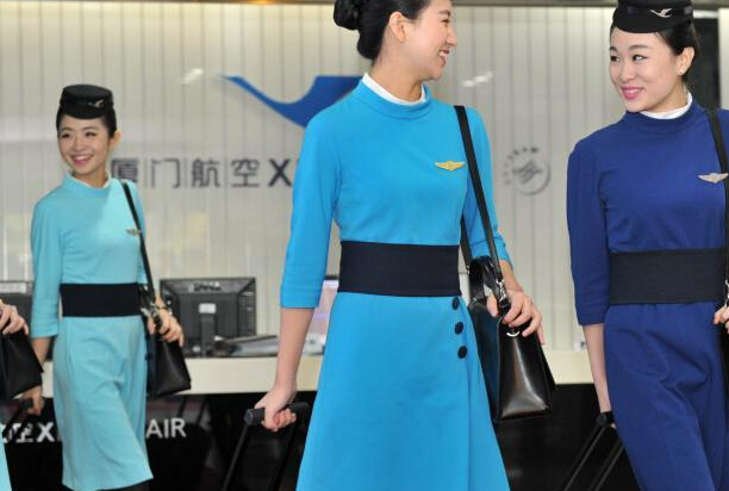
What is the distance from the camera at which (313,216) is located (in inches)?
104

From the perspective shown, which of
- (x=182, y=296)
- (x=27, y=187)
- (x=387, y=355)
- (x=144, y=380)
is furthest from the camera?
(x=27, y=187)

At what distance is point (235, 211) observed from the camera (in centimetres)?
903

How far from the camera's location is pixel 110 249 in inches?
168

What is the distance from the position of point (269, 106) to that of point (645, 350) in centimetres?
636

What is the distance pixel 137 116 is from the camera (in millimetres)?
8914

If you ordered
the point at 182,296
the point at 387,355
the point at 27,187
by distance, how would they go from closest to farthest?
the point at 387,355 → the point at 182,296 → the point at 27,187

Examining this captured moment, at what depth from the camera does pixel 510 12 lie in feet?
30.5

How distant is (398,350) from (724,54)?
8.33 meters

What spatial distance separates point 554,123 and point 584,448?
6287 mm

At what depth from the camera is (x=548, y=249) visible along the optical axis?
9.34 meters

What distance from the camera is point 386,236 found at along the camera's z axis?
2.65 meters

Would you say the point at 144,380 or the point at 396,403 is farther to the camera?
the point at 144,380

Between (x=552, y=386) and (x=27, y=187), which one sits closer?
(x=552, y=386)

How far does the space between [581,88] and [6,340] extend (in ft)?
20.1

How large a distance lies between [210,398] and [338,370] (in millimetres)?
3112

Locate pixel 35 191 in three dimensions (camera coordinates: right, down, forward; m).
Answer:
(-2.02, -0.33, 8.79)

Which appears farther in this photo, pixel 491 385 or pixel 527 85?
pixel 527 85

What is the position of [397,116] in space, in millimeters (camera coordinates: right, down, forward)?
(62, -243, 2690)

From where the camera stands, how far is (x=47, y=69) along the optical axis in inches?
345

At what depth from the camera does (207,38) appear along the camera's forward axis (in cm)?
899

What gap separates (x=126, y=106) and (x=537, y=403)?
660 cm

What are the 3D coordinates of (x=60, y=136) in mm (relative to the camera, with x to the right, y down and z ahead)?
(-931, -333, 4389)
